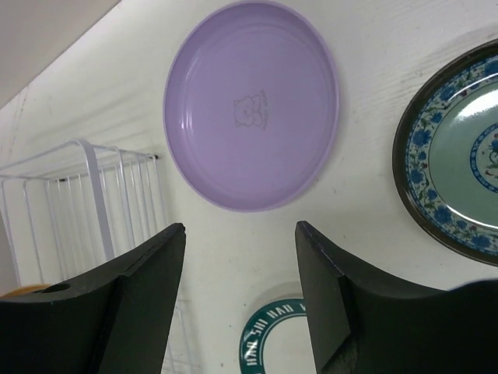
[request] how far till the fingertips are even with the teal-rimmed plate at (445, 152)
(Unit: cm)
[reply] 8.4
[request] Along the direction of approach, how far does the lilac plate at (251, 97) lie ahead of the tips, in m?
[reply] 0.193
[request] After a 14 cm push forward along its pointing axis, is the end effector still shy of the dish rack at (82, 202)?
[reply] Yes.
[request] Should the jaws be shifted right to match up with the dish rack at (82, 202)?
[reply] No.
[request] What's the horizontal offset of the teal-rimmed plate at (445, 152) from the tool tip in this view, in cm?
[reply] 15.0 to the right
